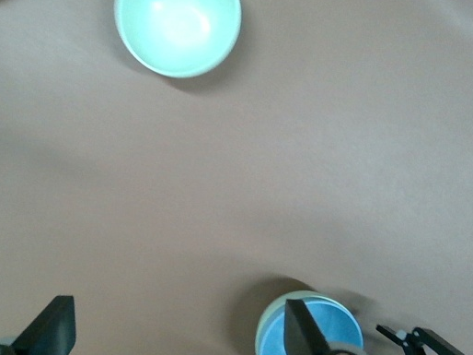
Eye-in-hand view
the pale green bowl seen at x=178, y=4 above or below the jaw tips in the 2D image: above
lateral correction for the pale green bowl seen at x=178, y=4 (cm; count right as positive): -2.0
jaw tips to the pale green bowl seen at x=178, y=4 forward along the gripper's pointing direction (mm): 284
